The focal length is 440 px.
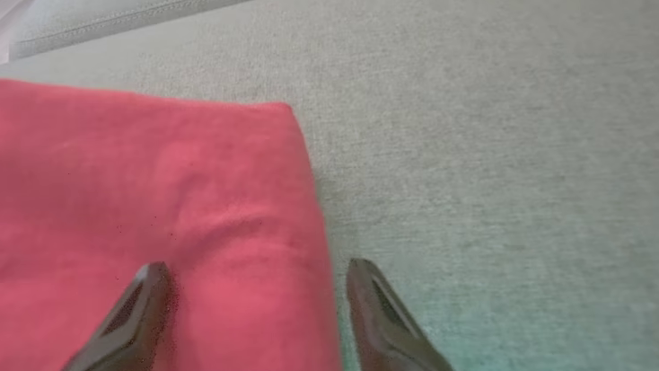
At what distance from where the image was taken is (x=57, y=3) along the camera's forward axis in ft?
1.748

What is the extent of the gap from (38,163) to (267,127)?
0.069 metres

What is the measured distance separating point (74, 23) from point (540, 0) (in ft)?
1.620

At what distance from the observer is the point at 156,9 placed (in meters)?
0.504

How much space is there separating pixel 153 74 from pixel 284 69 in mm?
83

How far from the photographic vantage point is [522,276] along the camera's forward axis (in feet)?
0.408

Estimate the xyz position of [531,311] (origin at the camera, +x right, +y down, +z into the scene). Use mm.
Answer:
(49, 31, 116)

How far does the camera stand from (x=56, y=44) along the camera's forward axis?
1.667 feet

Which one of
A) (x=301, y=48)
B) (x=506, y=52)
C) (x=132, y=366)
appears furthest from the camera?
(x=301, y=48)

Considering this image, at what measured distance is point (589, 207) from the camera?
14.1 centimetres

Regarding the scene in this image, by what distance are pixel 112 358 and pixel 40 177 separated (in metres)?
0.069

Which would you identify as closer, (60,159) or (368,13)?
(60,159)

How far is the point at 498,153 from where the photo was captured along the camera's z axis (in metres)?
0.160

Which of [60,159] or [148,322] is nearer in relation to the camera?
[148,322]

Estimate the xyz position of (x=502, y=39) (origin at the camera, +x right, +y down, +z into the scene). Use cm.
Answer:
(7.4, -6.3, 21.8)

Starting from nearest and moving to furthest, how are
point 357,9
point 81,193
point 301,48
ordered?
point 81,193, point 301,48, point 357,9

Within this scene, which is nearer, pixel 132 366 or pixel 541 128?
pixel 132 366

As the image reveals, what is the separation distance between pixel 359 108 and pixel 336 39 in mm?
68

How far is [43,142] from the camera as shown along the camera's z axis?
0.122m

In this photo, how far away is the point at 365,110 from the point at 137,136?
9.3 centimetres

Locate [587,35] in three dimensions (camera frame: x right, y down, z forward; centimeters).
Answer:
(10.6, -6.2, 21.2)

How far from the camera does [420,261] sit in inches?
5.11

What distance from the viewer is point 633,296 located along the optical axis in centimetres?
11.7
